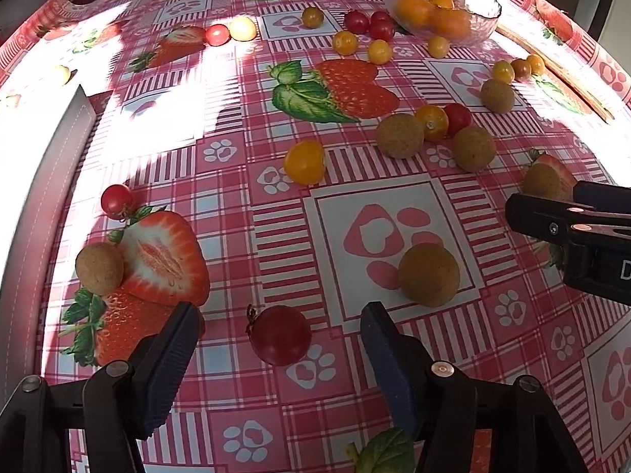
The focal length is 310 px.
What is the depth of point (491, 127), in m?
0.175
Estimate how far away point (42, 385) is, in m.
0.060
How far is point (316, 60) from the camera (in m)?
0.221
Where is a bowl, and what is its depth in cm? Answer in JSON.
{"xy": [474, 27], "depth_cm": 19.0}
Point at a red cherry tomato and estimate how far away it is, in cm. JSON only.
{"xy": [279, 333], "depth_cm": 10.8}
